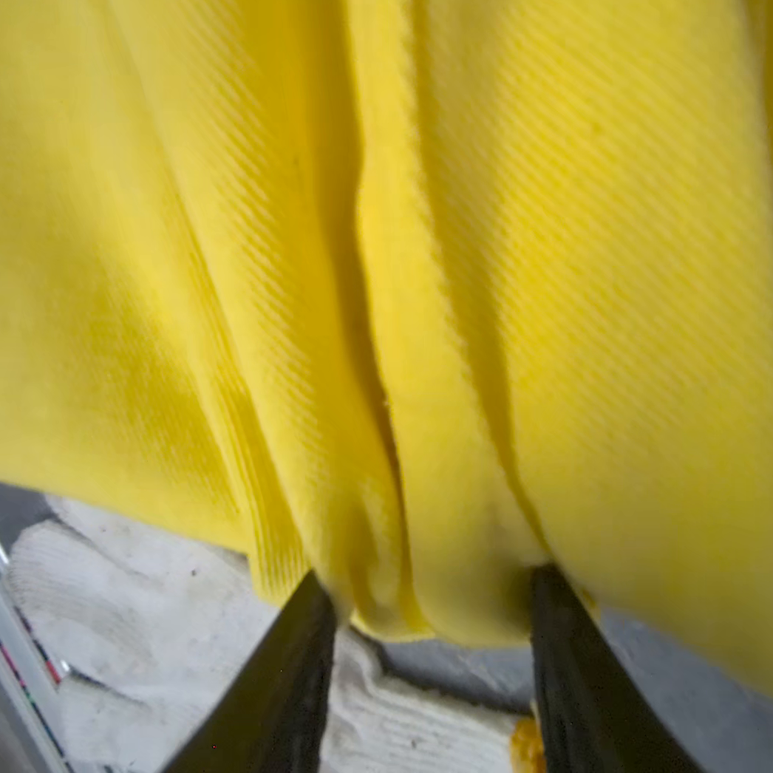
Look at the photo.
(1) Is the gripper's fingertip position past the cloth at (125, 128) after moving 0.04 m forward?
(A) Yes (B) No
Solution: A
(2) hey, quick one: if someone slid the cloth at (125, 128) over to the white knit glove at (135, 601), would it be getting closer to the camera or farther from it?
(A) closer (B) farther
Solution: B
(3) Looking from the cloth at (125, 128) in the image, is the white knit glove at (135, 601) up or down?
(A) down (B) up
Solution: A
